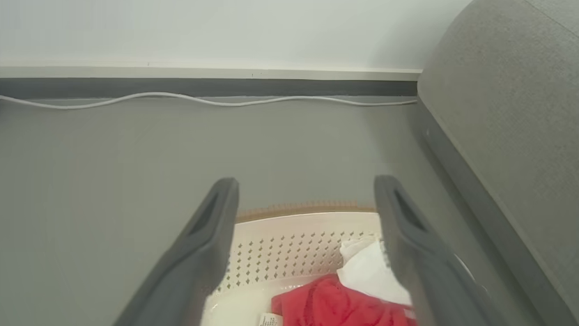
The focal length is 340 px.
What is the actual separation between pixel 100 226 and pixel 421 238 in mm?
522

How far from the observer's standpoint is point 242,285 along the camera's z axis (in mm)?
445

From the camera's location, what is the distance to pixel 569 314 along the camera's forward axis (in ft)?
1.23

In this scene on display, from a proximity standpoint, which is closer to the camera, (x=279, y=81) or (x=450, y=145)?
(x=450, y=145)

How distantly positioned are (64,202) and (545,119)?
0.67 m

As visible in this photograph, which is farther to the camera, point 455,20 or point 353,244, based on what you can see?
point 455,20

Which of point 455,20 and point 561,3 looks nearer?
point 561,3

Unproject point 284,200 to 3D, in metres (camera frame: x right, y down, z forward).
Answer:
(-0.005, 0.063, 0.569)

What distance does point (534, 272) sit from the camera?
0.43m

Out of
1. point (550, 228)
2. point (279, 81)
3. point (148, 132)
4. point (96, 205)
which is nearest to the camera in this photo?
point (550, 228)

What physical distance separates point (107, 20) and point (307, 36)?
0.35 metres

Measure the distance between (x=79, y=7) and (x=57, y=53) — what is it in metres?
0.10

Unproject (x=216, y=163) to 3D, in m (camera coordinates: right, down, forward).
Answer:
(-0.124, 0.000, 0.605)

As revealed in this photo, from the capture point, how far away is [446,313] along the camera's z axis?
0.06 meters

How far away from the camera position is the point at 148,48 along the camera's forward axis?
62.5cm

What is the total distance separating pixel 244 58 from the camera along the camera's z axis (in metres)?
0.68

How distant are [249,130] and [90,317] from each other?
38.9cm

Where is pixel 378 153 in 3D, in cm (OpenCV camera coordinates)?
(18.3, -1.9, 67.8)

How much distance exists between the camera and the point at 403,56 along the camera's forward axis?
747mm

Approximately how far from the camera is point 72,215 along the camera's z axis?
0.51 metres

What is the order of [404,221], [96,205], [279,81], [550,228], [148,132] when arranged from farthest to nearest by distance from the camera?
[279,81] > [148,132] > [96,205] > [550,228] > [404,221]

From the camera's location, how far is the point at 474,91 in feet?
1.65
